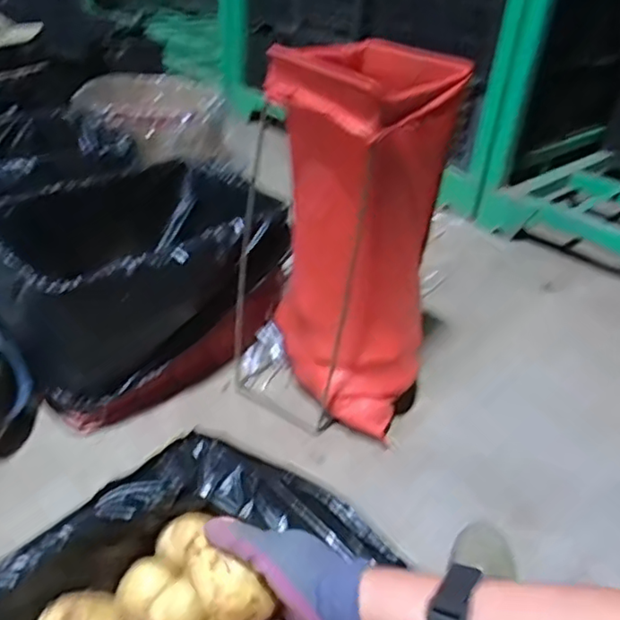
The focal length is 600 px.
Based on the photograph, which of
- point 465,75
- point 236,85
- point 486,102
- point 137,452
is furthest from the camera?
point 236,85

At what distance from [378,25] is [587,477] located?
1.515 metres

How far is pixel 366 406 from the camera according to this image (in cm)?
104.6

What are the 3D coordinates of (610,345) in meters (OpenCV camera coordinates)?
(0.759, 0.089, 1.504)

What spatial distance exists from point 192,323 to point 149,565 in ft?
1.633

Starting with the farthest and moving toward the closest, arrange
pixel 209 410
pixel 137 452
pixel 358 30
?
pixel 358 30 → pixel 209 410 → pixel 137 452

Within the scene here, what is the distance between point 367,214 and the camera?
3.014 feet

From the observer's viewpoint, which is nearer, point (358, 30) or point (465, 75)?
point (465, 75)

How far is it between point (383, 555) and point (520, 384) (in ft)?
1.973

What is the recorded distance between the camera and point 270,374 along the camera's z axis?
1166 millimetres

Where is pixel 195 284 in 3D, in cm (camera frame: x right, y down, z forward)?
(-19.3, -4.3, 100.7)

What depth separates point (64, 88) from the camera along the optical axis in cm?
213.9

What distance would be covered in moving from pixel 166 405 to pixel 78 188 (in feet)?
1.528

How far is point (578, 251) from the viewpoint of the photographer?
1.666 meters

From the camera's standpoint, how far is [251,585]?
0.446 m

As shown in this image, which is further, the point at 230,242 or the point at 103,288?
the point at 230,242

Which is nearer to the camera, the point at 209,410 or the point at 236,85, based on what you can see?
the point at 209,410

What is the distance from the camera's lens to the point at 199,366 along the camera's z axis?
45.64 inches

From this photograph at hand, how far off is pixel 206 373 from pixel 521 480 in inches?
24.29

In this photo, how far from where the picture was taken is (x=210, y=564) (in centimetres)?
45.5

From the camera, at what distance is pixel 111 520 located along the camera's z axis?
22.28 inches

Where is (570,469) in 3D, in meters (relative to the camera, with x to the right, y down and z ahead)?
(0.443, 0.270, 1.013)

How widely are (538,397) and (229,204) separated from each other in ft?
2.268
